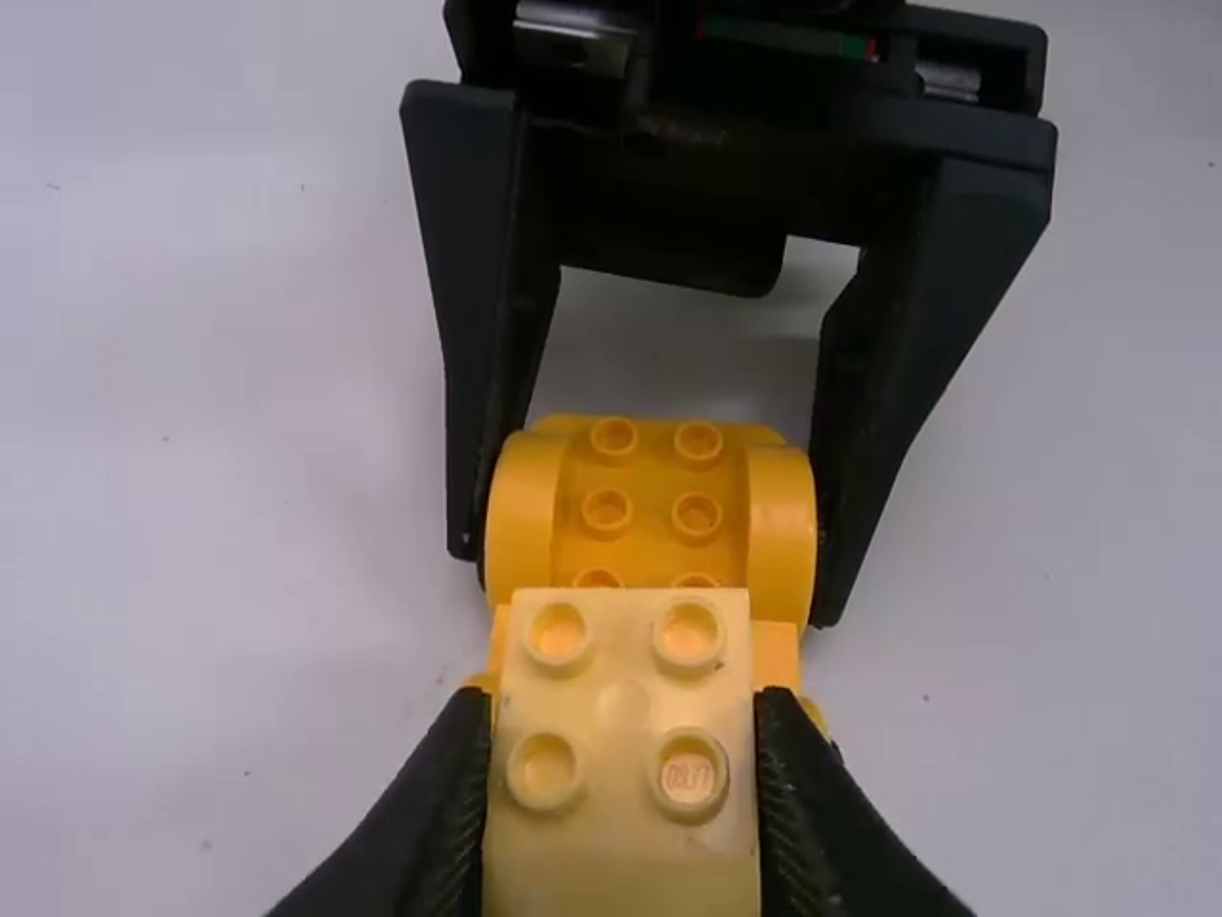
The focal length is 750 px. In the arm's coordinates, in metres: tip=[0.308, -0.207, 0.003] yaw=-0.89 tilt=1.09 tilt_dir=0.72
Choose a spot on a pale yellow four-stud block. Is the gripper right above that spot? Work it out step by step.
Pale yellow four-stud block: pixel (625, 660)
Where the gripper would land: (631, 736)
Error right in the image ≈ 0.000 m
Error up in the image ≈ 0.008 m
Image right, in the arm's axes = (cos(yaw), sin(yaw)) = (cos(-0.89), sin(-0.89)) = (0.629, -0.777)
Image up, in the arm's axes = (-sin(yaw), cos(yaw)) = (0.777, 0.629)
Move = error right · image right + error up · image up = 0.000 · (0.629, -0.777) + 0.008 · (0.777, 0.629) = (0.006, 0.005) m
New position = tip + move = (0.308, -0.207) + (0.006, 0.005) = (0.314, -0.202) m
Distance to move = √(0.006² + 0.005²) = 0.008 m
Lined up (within 0.02 m)? 0.008 < 0.02, so yes
